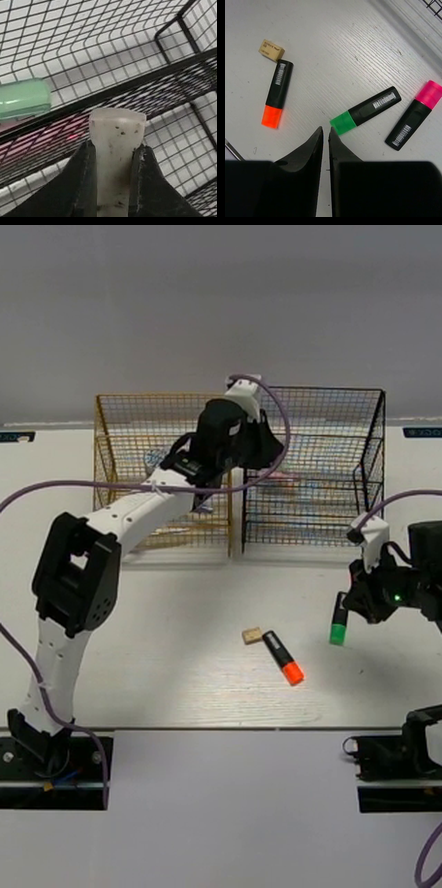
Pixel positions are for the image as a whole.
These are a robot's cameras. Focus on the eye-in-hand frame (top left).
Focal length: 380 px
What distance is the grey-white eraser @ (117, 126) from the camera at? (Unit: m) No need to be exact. Around 0.14m.
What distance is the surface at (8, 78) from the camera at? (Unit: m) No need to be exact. Around 0.33m.
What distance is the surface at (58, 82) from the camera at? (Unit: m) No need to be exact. Around 0.35m.
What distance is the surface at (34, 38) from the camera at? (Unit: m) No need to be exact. Around 0.35m.
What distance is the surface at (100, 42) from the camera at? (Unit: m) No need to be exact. Around 0.38m.
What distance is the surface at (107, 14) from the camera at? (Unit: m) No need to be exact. Around 0.39m.
